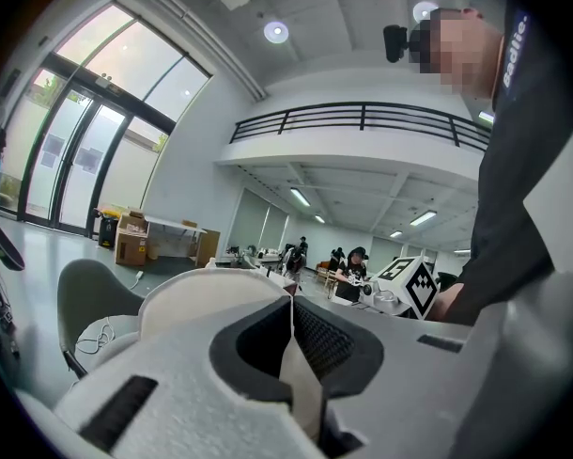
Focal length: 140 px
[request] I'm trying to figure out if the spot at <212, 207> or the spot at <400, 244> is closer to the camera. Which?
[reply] spot at <212, 207>
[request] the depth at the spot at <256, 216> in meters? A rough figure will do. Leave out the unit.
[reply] 5.0
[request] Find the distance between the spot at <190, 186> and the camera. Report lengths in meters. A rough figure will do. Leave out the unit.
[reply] 2.8
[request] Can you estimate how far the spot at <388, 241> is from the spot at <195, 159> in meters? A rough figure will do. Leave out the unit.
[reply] 6.7
